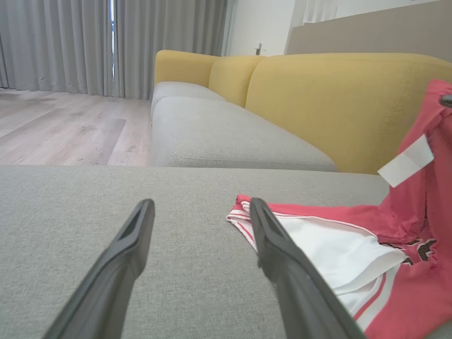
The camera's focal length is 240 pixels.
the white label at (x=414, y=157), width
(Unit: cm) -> 2.6 cm.
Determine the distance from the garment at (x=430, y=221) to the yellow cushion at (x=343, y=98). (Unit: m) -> 0.668 m.
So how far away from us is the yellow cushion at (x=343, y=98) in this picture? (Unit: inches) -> 31.3 in.
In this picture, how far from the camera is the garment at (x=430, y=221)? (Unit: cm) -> 26.3 cm.
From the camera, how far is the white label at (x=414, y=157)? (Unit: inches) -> 9.8 in.
